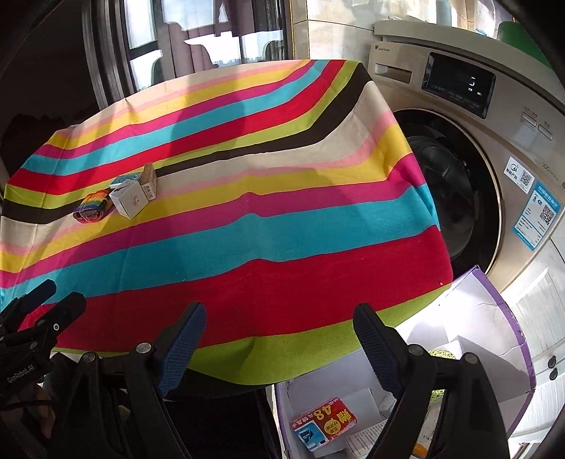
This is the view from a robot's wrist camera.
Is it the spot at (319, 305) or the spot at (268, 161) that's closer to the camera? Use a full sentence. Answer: Looking at the spot at (319, 305) and the spot at (268, 161), what sits nearer the lens is the spot at (319, 305).
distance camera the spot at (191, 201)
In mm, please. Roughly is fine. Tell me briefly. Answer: Measured from the camera, the spot at (191, 201) is 269mm away.
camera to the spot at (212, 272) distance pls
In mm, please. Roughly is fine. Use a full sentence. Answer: Looking through the camera, the spot at (212, 272) is about 191mm away.
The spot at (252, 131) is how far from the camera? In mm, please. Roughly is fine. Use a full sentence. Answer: Looking through the camera, the spot at (252, 131) is about 398mm away.
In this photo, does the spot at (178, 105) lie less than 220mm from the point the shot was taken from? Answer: Nope.
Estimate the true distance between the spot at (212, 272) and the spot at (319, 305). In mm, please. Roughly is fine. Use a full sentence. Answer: As the crow flies, the spot at (212, 272) to the spot at (319, 305) is 98mm.
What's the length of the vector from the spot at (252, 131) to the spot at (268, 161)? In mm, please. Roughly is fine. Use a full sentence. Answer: As the crow flies, the spot at (252, 131) to the spot at (268, 161) is 126mm.
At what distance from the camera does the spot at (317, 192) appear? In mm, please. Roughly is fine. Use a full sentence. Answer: The distance from the camera to the spot at (317, 192) comes out to 261mm.
